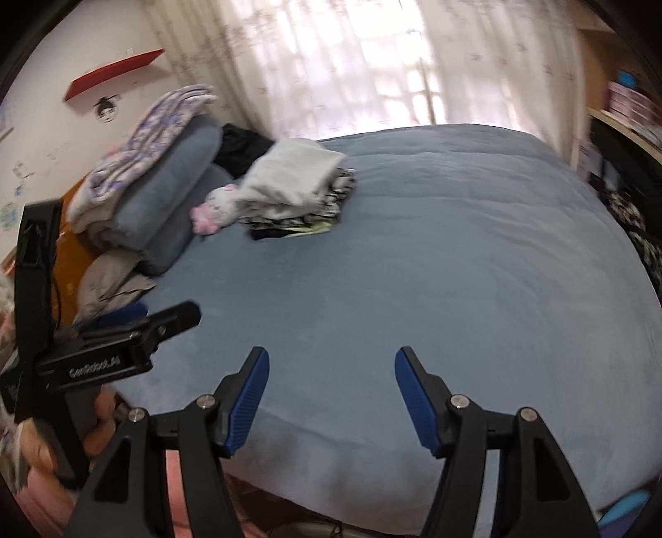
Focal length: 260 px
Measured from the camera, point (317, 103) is 1138 mm away.
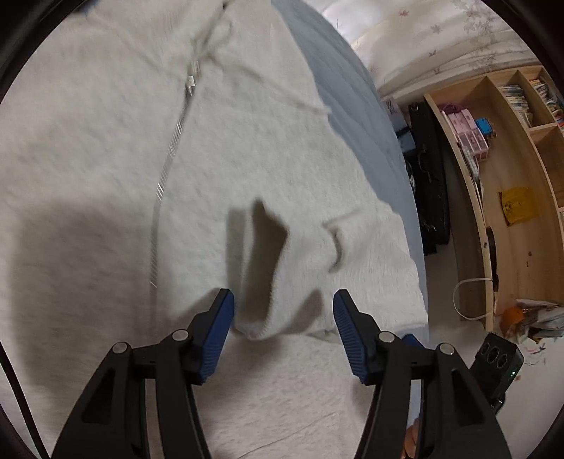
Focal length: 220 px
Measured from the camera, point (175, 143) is 113 mm away.
